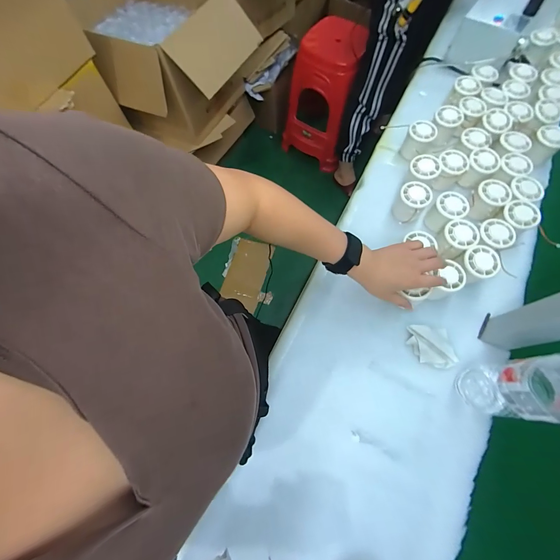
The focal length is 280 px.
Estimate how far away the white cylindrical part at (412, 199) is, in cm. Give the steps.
Edges: (394, 218), (428, 186)
True span ≈ 8.8 cm
Span in pixels = √((428 - 394)² + (218 - 186)²) = 47 px
Distance from the camera = focal length × true span / span in pixels = 280 × 8.8 / 47 = 52.4 cm
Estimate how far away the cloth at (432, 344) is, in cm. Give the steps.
Edges: (407, 327), (458, 362)
True span ≈ 9.9 cm
Span in pixels = √((458 - 407)² + (362 - 327)²) = 62 px
Distance from the camera = focal length × true span / span in pixels = 280 × 9.9 / 62 = 44.7 cm
